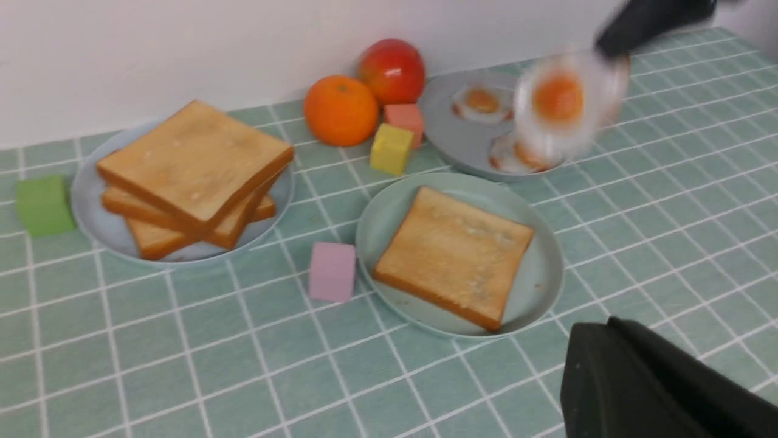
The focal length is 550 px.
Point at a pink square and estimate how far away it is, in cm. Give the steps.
Pixel: (333, 256)
Endpoints: (329, 300), (334, 243)
Size in pixels = √((334 - 329)² + (300 - 243)²) = 57 px
True size ≈ 5.0 cm
Depth = focal length × true size / size in pixels = 550 × 5.0 / 57 = 48.2 cm
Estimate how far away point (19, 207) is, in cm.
45.0
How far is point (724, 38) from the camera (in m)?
0.978
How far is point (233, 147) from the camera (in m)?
0.497
